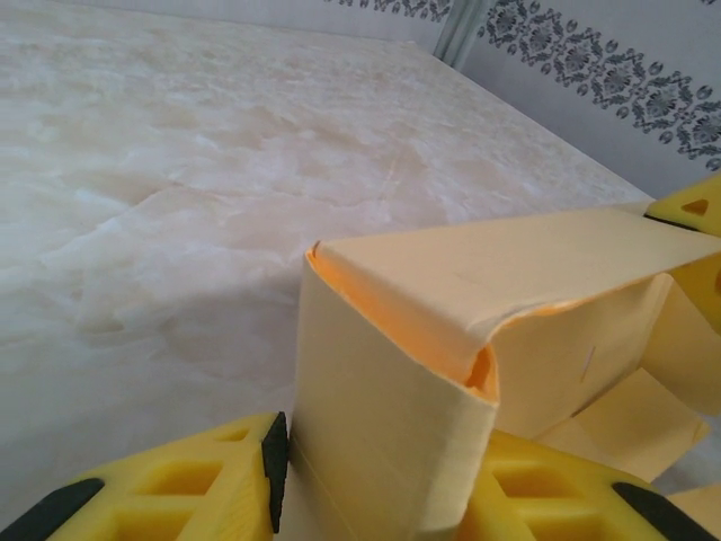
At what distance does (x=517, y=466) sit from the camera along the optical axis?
2.77 inches

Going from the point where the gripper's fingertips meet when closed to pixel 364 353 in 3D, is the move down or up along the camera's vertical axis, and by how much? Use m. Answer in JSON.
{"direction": "up", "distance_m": 0.023}

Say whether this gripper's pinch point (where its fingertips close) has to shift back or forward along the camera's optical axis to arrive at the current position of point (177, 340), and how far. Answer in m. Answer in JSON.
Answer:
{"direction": "forward", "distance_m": 0.072}

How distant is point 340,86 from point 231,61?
101 millimetres

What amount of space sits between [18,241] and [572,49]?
0.64 meters

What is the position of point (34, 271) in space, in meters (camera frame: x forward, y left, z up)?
(0.167, 0.122, 0.001)

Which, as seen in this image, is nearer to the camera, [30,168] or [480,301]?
[480,301]

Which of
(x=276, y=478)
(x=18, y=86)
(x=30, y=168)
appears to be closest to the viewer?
(x=276, y=478)

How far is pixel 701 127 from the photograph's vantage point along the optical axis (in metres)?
0.50

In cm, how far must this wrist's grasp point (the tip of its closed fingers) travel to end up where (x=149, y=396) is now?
8.8

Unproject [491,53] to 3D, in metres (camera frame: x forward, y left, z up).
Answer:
(0.649, -0.205, 0.326)

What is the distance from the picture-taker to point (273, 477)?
81mm

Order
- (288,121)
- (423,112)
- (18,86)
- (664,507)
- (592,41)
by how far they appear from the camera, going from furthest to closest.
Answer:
(592,41), (423,112), (288,121), (18,86), (664,507)

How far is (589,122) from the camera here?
577 mm

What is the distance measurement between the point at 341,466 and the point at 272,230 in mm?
171

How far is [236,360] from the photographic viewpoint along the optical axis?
0.552ft

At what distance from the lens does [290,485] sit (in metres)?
0.09

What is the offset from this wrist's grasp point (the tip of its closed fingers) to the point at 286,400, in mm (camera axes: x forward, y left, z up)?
(69, 25, -12)

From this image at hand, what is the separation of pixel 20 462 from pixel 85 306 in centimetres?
5.9

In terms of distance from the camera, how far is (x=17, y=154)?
21.0 cm

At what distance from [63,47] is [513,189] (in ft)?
1.15

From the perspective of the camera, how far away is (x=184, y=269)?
19.2 cm

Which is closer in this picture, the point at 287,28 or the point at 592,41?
the point at 287,28

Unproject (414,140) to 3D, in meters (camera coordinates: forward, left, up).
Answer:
(0.378, -0.052, 0.114)

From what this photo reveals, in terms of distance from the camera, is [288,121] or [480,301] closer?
[480,301]

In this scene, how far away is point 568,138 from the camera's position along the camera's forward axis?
1.974 feet

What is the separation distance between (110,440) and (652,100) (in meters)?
0.64
